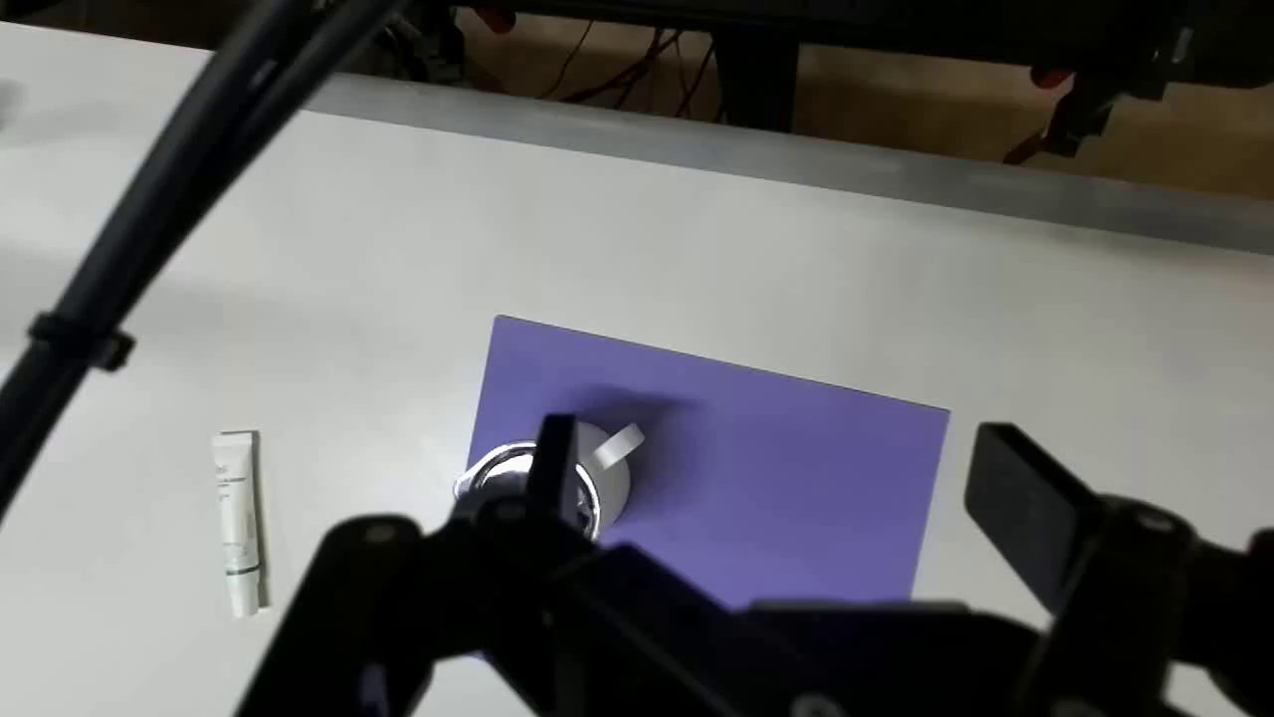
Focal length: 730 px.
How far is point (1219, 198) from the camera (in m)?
0.461
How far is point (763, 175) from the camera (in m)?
0.508
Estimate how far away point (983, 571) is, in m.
0.489
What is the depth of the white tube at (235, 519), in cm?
56.3
